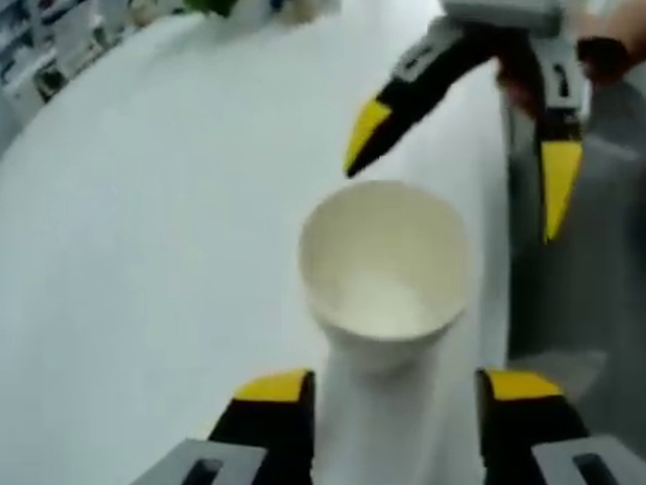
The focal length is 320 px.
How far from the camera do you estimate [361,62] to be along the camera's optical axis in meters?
0.448

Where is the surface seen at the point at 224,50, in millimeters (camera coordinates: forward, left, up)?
(545, 222, 382)

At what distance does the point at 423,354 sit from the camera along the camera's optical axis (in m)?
0.201

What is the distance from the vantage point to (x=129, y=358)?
0.706ft

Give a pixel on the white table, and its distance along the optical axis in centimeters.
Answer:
(146,243), 27.8 centimeters

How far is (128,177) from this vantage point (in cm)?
34.0

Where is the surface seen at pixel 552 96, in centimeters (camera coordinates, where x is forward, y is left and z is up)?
(11.9, -11.3, 7.7)

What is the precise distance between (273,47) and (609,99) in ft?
1.798

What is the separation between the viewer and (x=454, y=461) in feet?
0.513

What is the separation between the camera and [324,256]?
0.133 metres

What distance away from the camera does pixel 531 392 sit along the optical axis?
0.251 feet

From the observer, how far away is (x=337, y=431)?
0.179 metres

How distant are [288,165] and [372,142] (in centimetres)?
15.4

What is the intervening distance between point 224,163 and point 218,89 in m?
0.193

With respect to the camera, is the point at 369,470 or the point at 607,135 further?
the point at 607,135

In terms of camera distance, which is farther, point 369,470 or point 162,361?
point 162,361

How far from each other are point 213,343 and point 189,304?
40mm

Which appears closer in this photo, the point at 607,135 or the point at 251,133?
the point at 607,135
